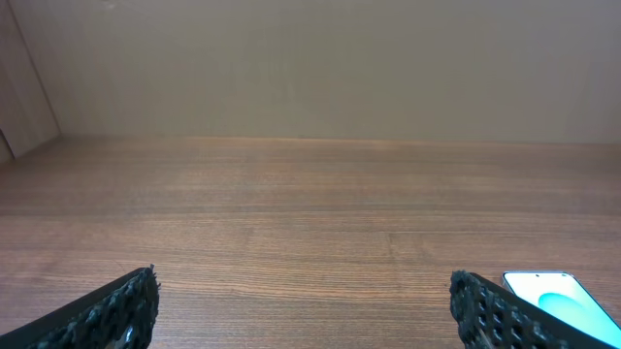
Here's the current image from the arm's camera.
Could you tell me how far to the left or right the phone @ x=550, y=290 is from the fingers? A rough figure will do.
Just about 9 in right.
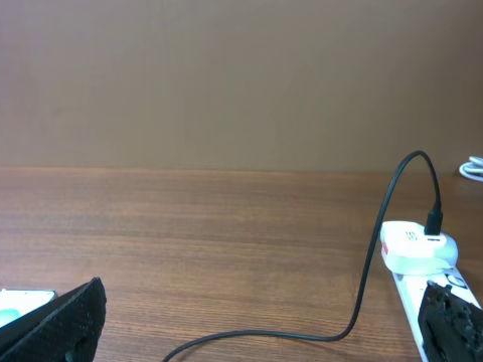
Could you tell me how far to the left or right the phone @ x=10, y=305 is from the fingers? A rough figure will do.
Just about 10 in left.
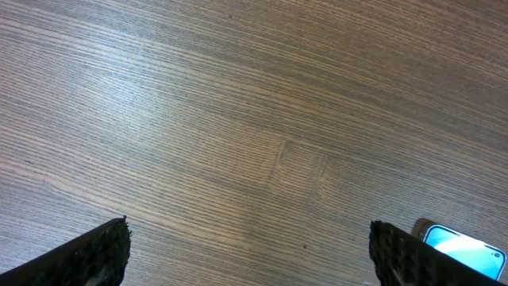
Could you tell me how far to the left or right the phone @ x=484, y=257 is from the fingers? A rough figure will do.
Just about 7 in right.
